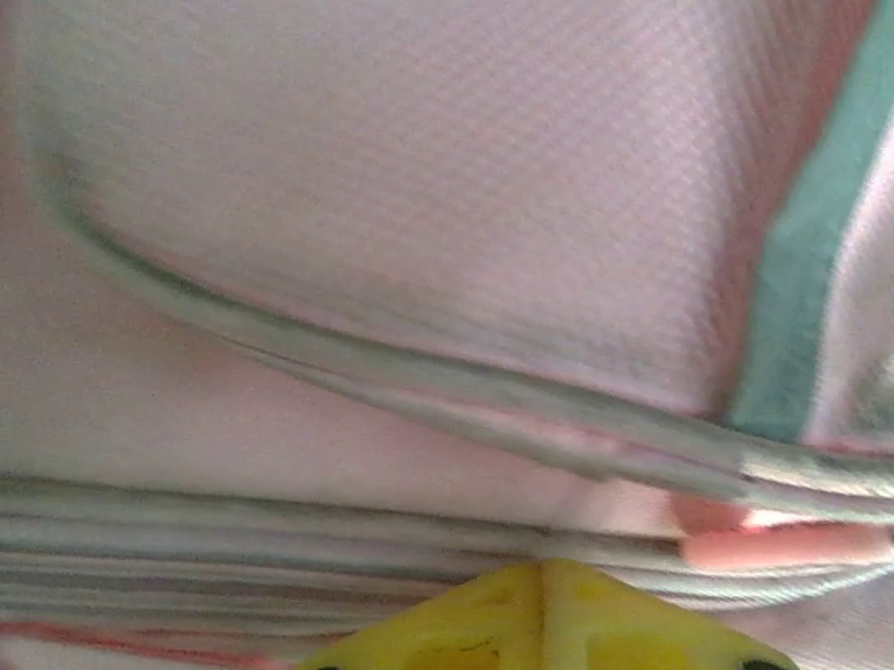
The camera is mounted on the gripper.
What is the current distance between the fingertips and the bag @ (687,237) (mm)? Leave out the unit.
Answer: 55
